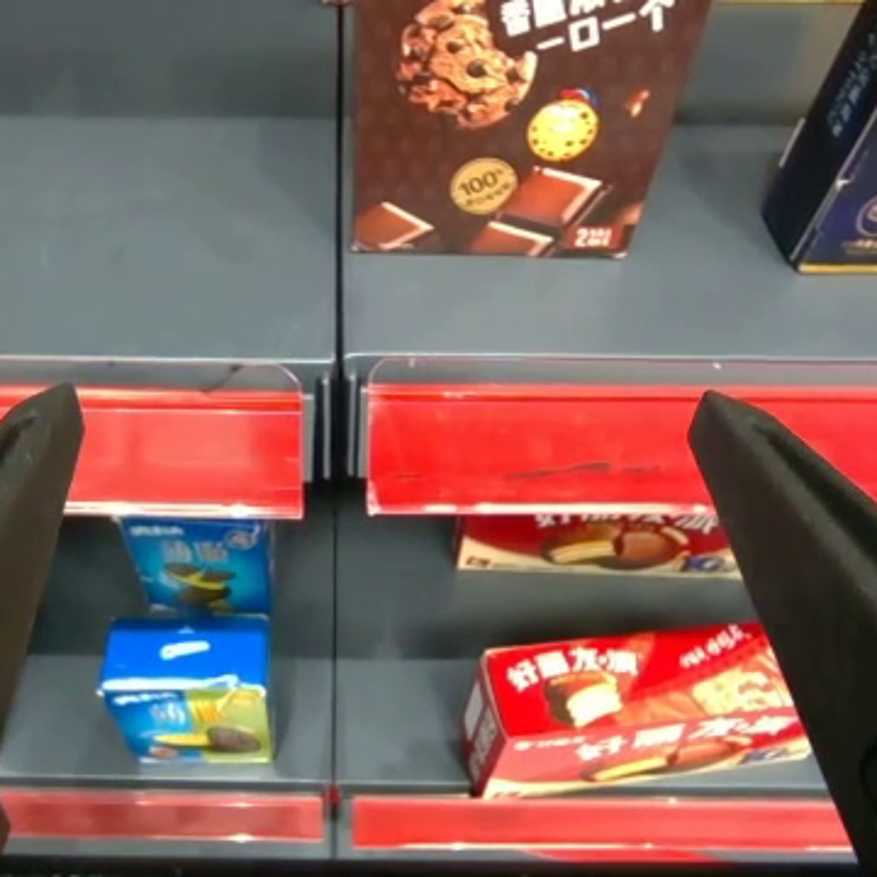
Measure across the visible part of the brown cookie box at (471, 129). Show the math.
Physical span ≈ 9.4 cm
Edge pixels: (347, 129), (668, 129)
Span in the image = 668 - 347 = 321 px
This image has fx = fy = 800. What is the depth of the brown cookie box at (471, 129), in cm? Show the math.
Depth = focal length · physical span / span in the image = 800 · 9.4 / 321 = 23.4 cm
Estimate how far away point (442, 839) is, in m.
0.573
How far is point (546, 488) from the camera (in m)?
0.252
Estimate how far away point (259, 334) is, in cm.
24.6
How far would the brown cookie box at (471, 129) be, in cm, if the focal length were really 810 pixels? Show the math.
Depth = focal length · physical span / span in the image = 810 · 9.4 / 321 = 23.7 cm
